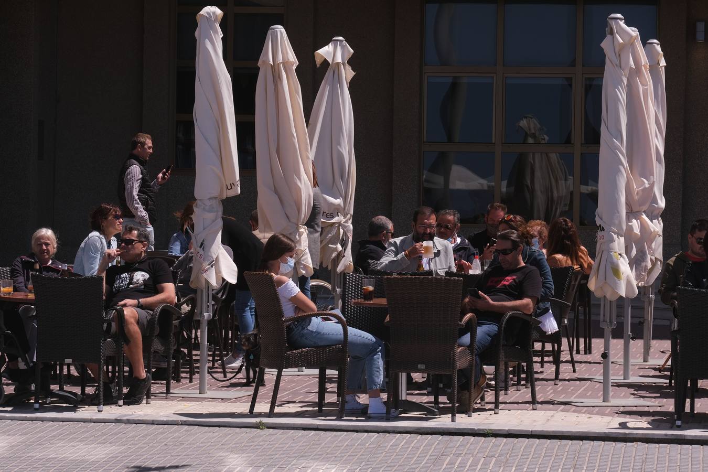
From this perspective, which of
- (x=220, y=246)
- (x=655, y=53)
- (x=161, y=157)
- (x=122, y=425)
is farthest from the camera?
(x=161, y=157)

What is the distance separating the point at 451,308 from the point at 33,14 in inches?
716

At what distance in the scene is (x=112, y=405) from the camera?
15.6 m

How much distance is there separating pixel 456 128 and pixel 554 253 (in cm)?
1215

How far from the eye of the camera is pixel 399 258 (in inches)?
739

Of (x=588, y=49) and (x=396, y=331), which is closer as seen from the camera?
(x=396, y=331)

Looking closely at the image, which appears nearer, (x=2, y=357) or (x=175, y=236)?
(x=2, y=357)

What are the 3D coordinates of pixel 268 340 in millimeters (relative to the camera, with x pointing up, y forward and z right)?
(-696, 14727, -569)

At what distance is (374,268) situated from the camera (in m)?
19.7

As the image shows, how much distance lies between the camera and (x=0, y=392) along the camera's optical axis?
15.3 metres

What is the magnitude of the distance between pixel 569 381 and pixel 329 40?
1490 centimetres

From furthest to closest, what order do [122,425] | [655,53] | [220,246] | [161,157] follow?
[161,157], [655,53], [220,246], [122,425]

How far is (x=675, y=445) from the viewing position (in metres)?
13.0

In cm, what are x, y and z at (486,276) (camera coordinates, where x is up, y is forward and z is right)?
(-30, 1633, 98)

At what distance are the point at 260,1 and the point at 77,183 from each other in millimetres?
3853

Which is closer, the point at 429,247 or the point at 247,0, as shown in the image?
the point at 429,247

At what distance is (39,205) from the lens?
105 feet

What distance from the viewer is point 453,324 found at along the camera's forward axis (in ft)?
46.6

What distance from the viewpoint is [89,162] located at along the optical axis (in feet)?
108

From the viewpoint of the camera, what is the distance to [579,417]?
1463 cm

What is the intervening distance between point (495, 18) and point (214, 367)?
14.3 meters

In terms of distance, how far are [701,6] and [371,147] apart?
5211 mm

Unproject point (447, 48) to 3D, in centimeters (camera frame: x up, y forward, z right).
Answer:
(278, 3272, 138)
